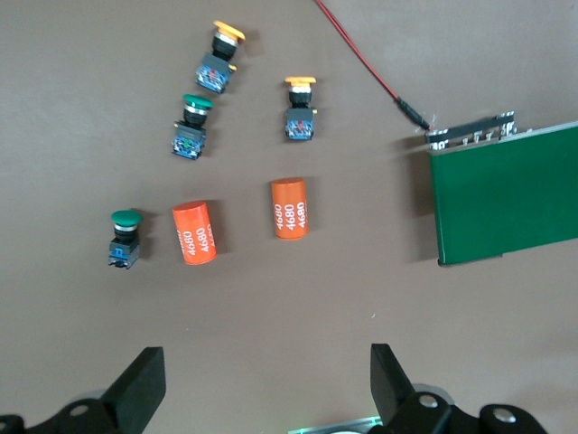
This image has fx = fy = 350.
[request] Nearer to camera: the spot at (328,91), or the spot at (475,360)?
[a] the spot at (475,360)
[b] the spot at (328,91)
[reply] b
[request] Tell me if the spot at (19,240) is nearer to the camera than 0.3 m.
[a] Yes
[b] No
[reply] b
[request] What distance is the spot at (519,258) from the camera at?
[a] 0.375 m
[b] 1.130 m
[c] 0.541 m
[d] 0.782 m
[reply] c
